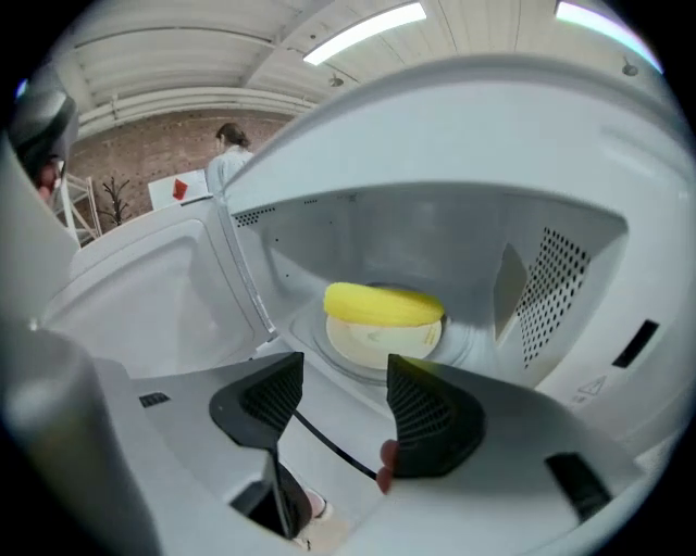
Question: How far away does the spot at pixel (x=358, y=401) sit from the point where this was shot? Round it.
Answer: Seen from the camera, the spot at pixel (x=358, y=401) lies at a depth of 0.16 metres.

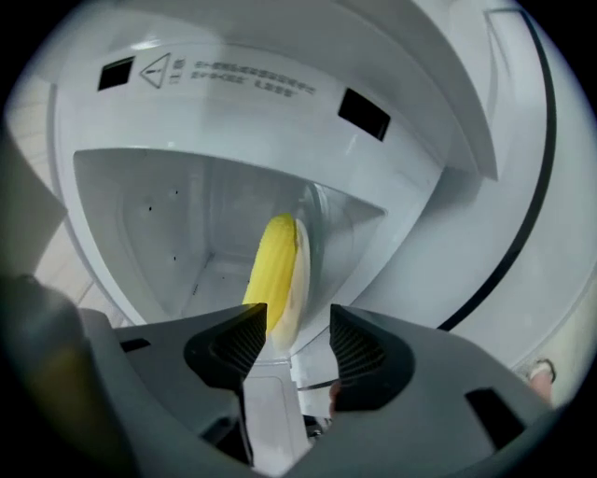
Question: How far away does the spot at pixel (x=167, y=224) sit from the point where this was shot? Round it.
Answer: Seen from the camera, the spot at pixel (x=167, y=224) lies at a depth of 0.19 metres.

